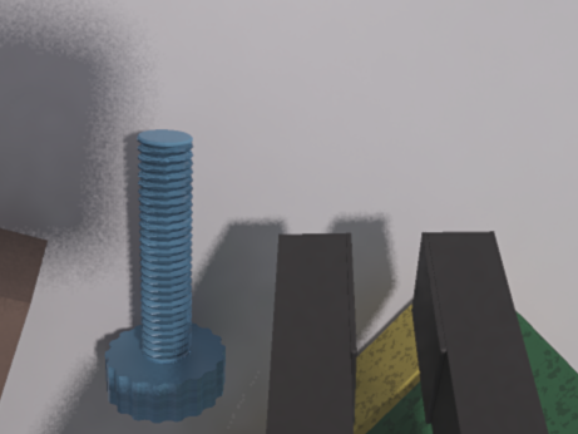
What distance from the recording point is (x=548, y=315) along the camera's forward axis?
16.9 centimetres

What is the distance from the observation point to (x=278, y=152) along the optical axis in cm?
13.5

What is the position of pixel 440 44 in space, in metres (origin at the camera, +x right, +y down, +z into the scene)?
(0.032, -0.036, 0.134)

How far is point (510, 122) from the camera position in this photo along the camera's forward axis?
5.68 inches

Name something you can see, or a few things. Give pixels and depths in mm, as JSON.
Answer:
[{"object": "bolt", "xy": [166, 350], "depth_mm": 127}]

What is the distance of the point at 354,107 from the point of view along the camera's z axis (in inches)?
5.31

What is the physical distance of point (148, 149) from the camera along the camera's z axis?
0.115 meters

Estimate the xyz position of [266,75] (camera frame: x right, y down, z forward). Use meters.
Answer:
(-0.004, -0.028, 0.129)

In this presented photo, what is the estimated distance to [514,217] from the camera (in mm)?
154

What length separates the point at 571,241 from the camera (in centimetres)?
16.1

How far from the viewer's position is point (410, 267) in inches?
6.02
